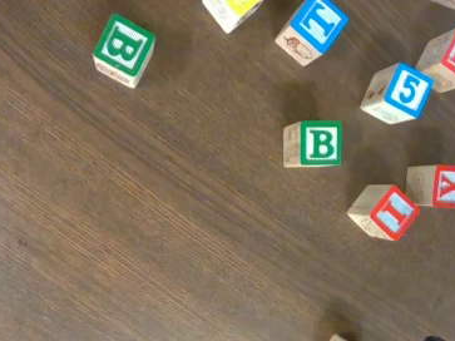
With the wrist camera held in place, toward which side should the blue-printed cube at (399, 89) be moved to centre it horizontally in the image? Left
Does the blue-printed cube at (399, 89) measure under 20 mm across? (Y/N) N
